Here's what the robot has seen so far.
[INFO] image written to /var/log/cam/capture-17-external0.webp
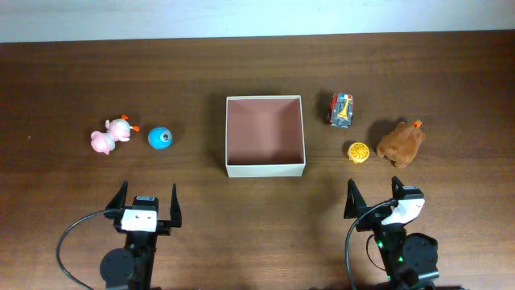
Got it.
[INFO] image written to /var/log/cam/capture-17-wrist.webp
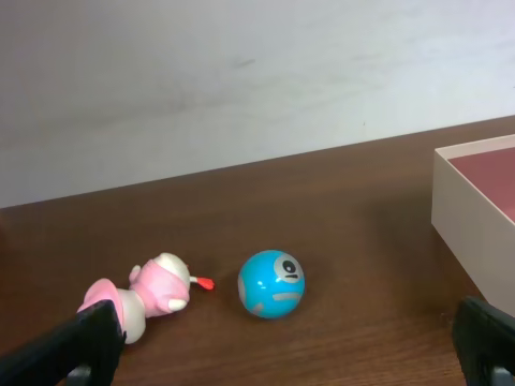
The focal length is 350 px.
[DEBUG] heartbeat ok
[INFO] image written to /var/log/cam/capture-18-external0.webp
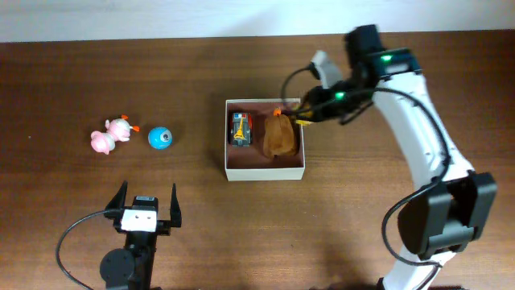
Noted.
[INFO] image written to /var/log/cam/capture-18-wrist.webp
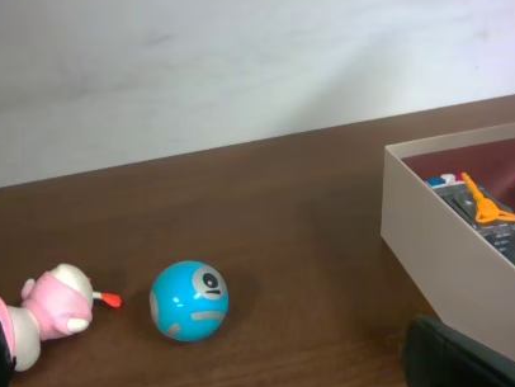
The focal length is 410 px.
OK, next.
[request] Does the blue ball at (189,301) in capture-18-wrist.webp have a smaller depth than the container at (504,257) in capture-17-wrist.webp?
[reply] No
